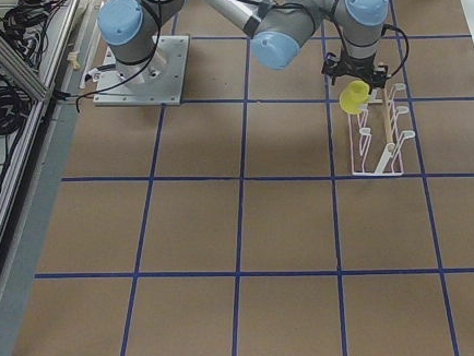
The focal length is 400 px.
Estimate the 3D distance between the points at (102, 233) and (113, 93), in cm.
40.6
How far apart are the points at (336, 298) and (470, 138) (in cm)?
56.7
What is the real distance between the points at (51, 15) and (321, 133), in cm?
187.3
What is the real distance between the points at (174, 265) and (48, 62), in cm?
160.1
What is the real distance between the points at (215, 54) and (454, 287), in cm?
91.5
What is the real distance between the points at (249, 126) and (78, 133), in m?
0.481
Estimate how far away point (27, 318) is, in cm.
90.3
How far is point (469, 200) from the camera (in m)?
1.028
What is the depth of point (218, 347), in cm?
87.1
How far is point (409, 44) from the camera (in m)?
1.283
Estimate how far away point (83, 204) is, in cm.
103.0
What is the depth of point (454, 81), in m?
1.210
